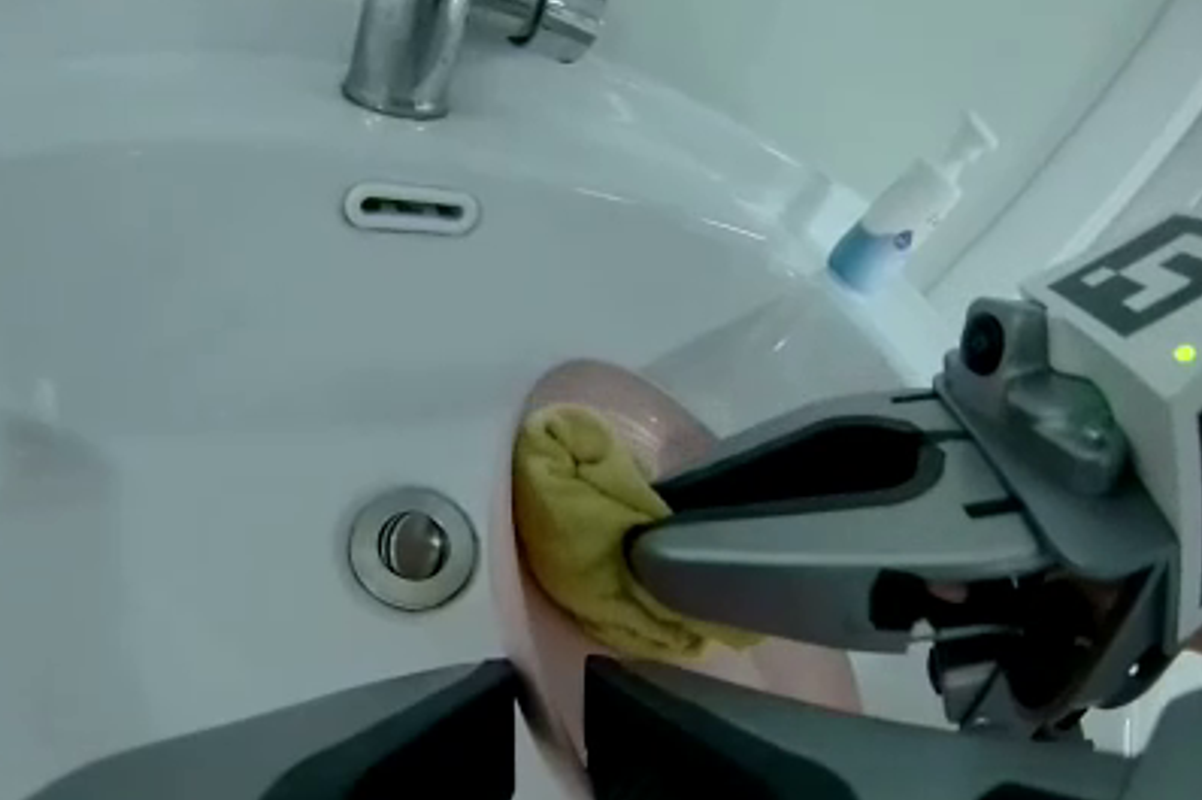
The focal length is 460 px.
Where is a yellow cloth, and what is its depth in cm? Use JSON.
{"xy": [579, 483], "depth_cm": 13.3}
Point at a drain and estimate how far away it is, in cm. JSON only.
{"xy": [410, 543], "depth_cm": 21.9}
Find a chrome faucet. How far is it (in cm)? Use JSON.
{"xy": [419, 40], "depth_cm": 14.9}
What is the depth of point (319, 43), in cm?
16.6
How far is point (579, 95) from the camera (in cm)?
23.7
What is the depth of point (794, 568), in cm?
9.5
